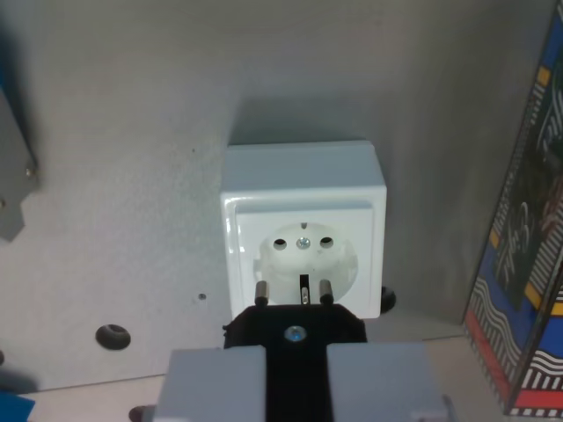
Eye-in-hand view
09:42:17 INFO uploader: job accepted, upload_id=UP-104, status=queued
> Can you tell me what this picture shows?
A black plug with two metal pins is held in front of a white wall-style socket on a grey surface, with a colourful patterned item at the right edge.
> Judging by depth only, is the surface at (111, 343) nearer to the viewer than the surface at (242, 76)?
Nope.
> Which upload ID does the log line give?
The upload ID is UP-104.
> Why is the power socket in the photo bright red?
The socket isn't red; it is white.
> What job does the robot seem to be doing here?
Plugging something into a socket
